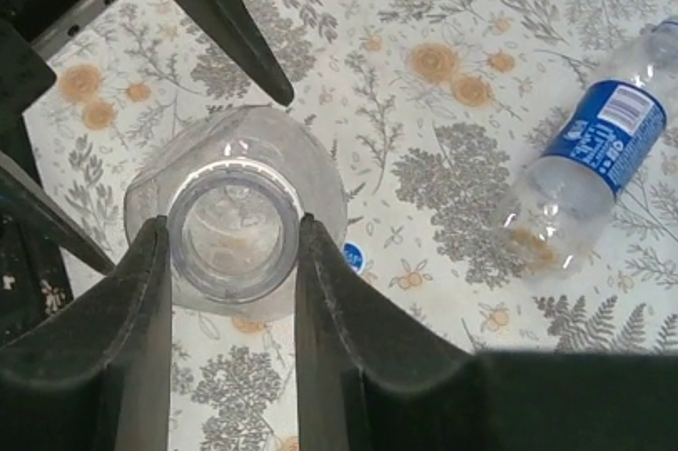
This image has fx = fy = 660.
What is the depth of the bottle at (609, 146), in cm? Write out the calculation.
Actual size ≈ 5.3 cm
Opposite edges: (570, 118), (637, 167)
Size in pixels = √((637 - 570)² + (167 - 118)²) = 83 px
Distance from the camera = focal length × actual size / size in pixels = 660 × 5.3 / 83 = 42.1 cm
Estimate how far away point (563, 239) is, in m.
0.460
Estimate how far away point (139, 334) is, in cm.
8.4
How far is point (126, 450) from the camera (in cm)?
6.9
